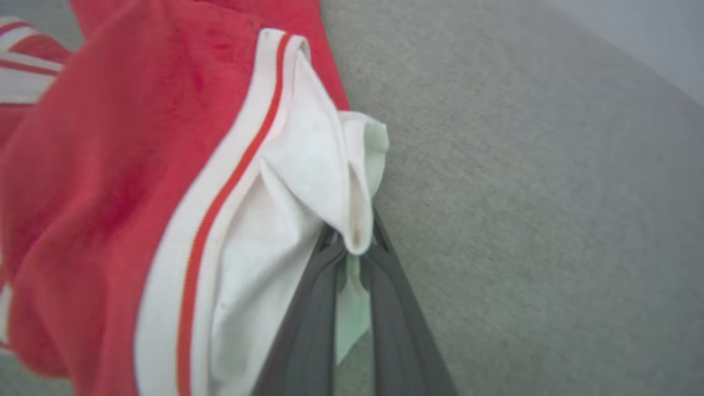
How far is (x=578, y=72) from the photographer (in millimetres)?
189

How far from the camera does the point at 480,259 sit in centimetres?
13.7

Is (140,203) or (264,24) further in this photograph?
(264,24)

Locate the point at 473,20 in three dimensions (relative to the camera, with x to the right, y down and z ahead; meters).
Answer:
(0.089, -0.126, 0.188)

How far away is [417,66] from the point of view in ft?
0.542

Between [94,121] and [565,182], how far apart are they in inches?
9.75

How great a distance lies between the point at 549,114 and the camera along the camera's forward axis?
0.556ft

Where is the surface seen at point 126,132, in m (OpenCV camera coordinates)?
(-0.105, -0.030, 0.123)

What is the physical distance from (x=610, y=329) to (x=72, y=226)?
26.6cm

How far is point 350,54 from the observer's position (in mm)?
162

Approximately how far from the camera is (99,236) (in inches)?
4.53

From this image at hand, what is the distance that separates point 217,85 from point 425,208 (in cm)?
12.7

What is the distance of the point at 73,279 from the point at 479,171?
0.200m

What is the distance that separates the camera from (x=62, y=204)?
0.111 m

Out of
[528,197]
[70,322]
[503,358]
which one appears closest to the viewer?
[70,322]

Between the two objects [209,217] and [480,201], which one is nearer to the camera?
[209,217]

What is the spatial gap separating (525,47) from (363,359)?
0.227 meters

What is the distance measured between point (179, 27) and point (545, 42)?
24.4 cm

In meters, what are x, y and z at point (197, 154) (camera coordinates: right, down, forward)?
(-0.076, -0.020, 0.132)

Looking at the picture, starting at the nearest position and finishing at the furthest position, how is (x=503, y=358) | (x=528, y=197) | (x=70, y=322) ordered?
1. (x=70, y=322)
2. (x=503, y=358)
3. (x=528, y=197)

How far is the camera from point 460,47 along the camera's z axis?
17.6 centimetres

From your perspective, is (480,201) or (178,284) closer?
(178,284)

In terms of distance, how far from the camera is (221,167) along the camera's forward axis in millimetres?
129
